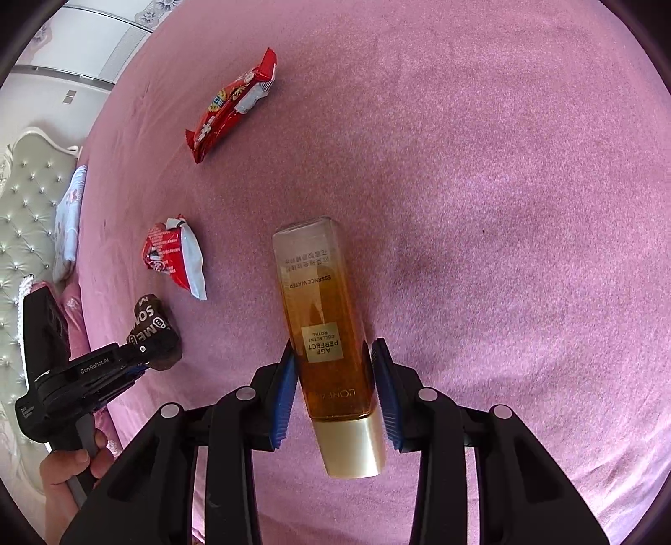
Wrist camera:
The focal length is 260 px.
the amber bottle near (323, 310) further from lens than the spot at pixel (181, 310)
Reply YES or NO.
NO
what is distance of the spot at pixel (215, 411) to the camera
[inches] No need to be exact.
3 in, roughly.
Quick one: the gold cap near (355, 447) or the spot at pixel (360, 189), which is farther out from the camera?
the spot at pixel (360, 189)
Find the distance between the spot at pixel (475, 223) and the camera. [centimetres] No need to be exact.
That's 10 cm.
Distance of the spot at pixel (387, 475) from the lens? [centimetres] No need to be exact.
It's roughly 12 cm from the lens.
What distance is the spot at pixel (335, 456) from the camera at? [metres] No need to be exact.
About 0.10 m.
